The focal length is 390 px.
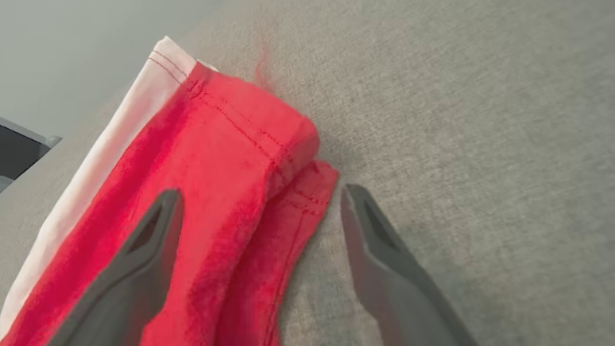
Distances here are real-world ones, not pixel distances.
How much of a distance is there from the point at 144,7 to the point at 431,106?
1.843 ft

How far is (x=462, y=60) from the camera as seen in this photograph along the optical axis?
13.8cm

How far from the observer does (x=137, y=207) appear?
19.4 centimetres

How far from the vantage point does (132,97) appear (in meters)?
0.189

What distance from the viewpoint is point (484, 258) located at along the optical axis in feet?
0.357

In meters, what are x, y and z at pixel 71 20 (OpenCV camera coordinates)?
(-0.363, -0.235, 0.553)

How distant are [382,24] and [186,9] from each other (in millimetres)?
501

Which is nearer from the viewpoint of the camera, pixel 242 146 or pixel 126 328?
pixel 126 328

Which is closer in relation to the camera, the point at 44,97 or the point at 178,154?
the point at 178,154

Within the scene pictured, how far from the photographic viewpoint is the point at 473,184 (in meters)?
0.118

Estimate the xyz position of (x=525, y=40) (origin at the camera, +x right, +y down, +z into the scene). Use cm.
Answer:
(6.7, -4.1, 12.9)

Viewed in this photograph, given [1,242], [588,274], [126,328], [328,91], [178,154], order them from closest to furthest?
[126,328], [588,274], [328,91], [178,154], [1,242]

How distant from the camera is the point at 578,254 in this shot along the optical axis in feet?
0.323

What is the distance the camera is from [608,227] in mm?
98

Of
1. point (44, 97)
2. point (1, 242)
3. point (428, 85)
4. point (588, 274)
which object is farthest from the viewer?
point (44, 97)

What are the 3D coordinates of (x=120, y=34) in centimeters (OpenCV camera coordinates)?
(-30.0, -22.2, 59.1)

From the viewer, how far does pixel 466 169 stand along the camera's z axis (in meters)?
0.121

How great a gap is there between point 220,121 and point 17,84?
679mm

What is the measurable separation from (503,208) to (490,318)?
29mm

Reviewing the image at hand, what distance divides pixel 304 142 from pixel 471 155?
5.2cm

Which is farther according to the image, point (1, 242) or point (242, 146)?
point (1, 242)

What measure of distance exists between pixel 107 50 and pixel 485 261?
670mm

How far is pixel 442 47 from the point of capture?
0.145 metres
